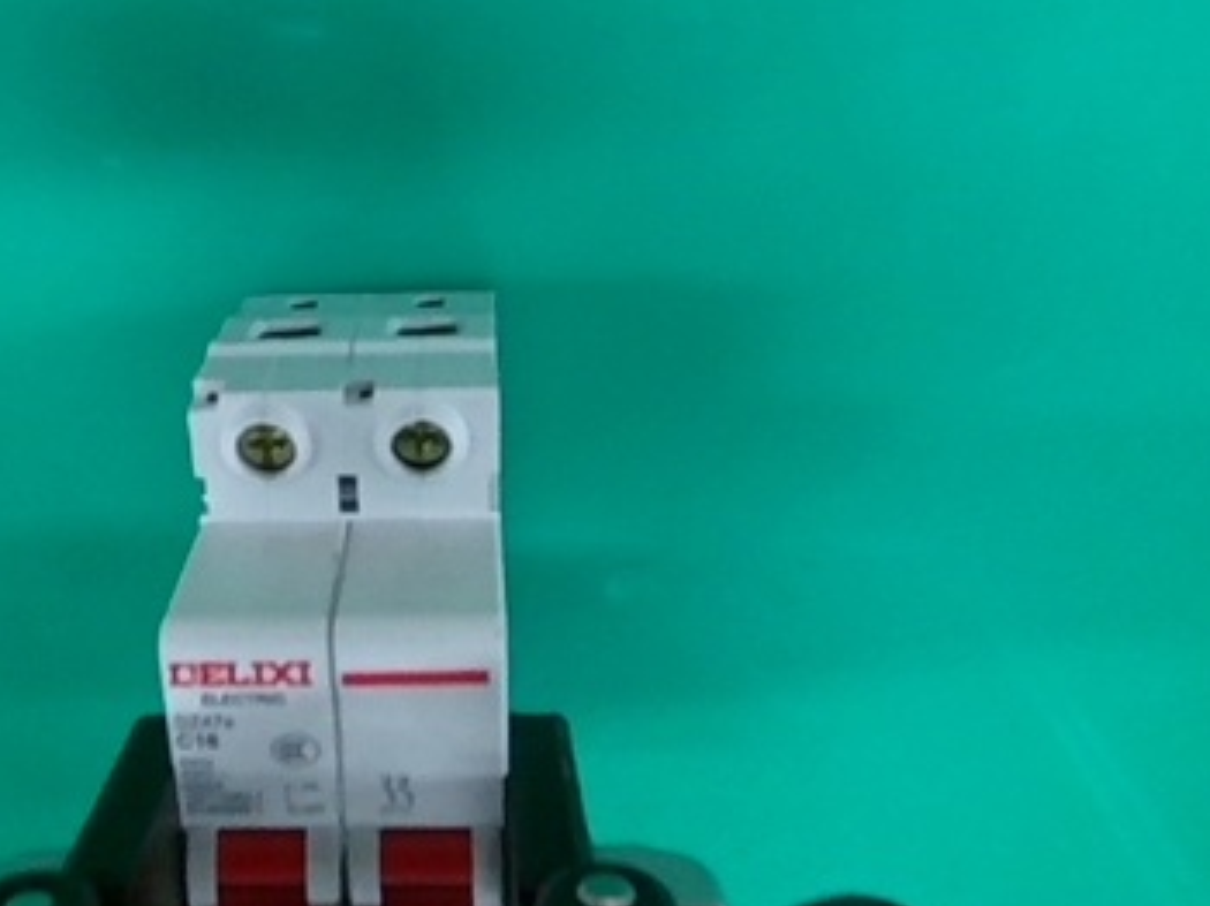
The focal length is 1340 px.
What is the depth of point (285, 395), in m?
0.153
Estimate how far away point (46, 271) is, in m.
0.190
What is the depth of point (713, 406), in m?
0.193
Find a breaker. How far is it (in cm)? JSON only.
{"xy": [347, 572], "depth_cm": 14.6}
